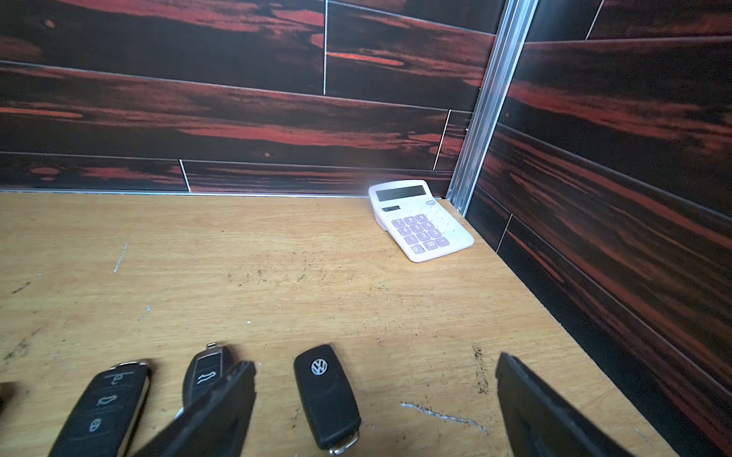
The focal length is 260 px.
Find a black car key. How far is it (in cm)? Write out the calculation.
Position in the image: (326, 394)
Opposite edges: (304, 409), (352, 391)
Apparent span = √((352 − 304)² + (409 − 391)²) = 51 px
Actual span ≈ 3.5 cm
Depth = focal length × actual span / apparent span = 260 × 3.5 / 51 = 17.8 cm
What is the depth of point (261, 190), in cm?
47.3
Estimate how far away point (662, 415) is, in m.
0.245
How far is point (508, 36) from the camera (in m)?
0.410
